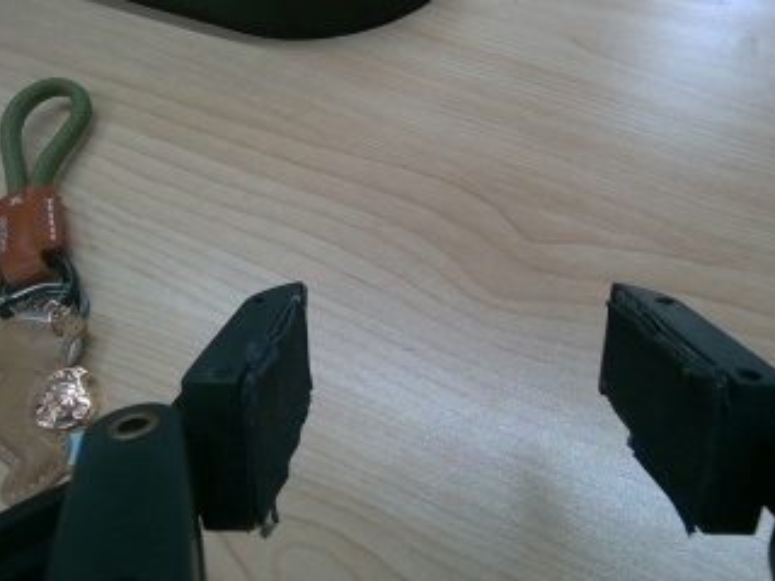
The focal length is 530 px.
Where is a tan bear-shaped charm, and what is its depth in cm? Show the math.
Position in the image: (20, 347)
Edge pixels: (3, 499), (25, 319)
Size in pixels = √((25 − 3)² + (499 − 319)²) = 181 px
Actual size ≈ 5.3 cm
Distance from the camera = focal length × actual size / size in pixels = 530 × 5.3 / 181 = 15.5 cm
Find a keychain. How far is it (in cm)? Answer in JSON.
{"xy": [32, 410], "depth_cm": 15.3}
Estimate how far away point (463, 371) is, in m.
0.159
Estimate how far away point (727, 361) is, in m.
0.071
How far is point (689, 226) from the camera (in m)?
0.179
